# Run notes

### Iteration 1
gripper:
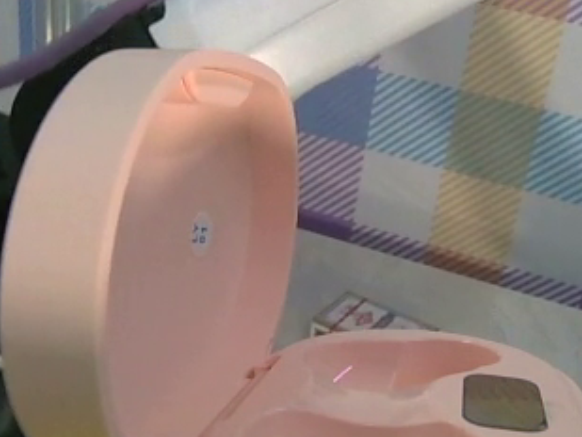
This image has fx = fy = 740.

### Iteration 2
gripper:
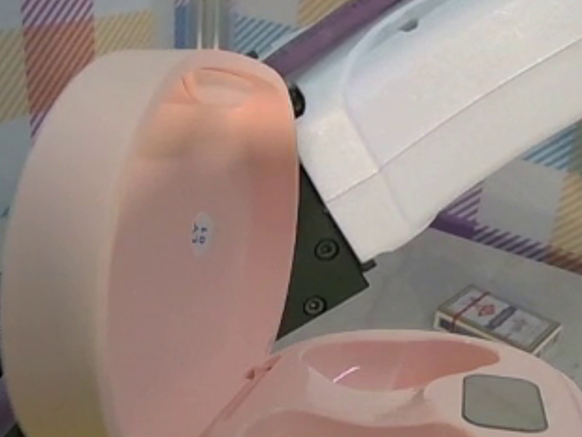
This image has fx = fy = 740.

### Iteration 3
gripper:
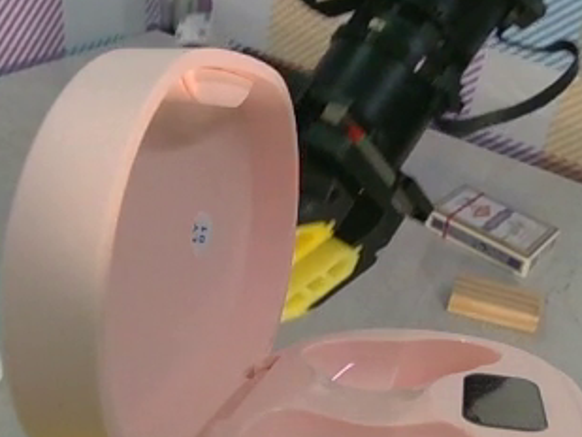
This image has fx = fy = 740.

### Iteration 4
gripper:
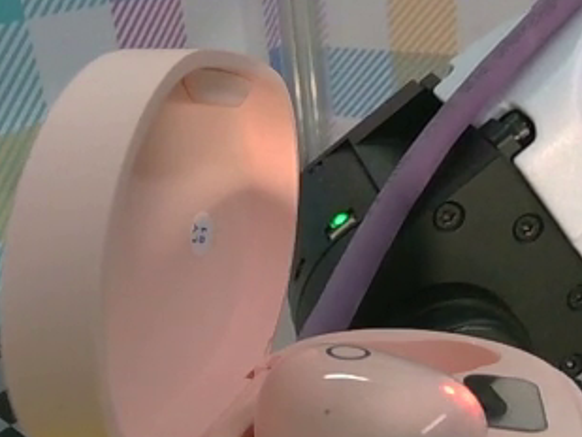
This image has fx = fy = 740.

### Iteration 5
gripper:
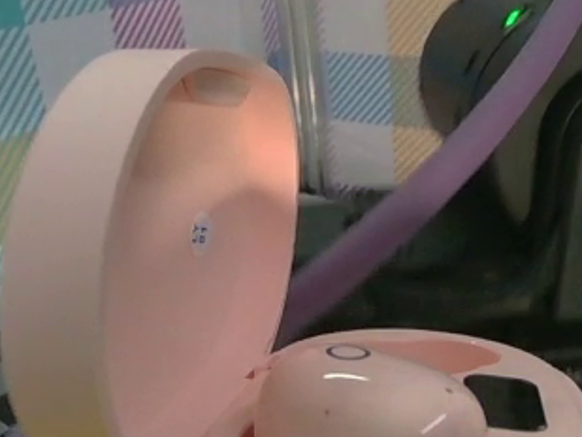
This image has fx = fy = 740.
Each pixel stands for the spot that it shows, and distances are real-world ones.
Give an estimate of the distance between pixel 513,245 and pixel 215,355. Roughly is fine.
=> 103mm
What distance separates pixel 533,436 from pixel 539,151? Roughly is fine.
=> 98mm
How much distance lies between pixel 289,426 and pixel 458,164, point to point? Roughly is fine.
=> 79mm
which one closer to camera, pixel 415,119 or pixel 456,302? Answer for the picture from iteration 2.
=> Pixel 415,119
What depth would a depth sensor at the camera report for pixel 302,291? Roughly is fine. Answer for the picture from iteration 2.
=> 198mm
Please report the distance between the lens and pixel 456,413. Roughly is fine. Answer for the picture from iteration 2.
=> 71mm
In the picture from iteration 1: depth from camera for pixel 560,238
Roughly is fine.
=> 743mm
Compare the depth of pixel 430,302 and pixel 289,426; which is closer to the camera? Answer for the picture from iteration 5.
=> Pixel 289,426
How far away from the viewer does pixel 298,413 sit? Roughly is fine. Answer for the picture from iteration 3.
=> 69mm
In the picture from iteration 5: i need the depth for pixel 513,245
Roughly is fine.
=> 170mm
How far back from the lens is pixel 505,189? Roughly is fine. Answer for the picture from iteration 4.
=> 141mm
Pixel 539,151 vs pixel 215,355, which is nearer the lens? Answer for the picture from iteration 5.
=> Pixel 215,355
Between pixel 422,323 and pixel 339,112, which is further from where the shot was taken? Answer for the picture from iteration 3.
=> Pixel 422,323
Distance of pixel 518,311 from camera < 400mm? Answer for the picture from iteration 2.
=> Nope
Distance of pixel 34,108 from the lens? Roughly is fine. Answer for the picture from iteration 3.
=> 667mm
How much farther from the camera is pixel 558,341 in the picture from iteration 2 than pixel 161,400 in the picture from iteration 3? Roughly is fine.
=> 531mm
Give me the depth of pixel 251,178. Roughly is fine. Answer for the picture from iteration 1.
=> 96mm
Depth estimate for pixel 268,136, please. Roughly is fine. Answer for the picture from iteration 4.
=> 100mm
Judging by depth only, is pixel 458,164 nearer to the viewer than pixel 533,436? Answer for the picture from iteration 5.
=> Nope
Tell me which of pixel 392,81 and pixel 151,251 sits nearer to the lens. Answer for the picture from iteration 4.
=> Pixel 151,251
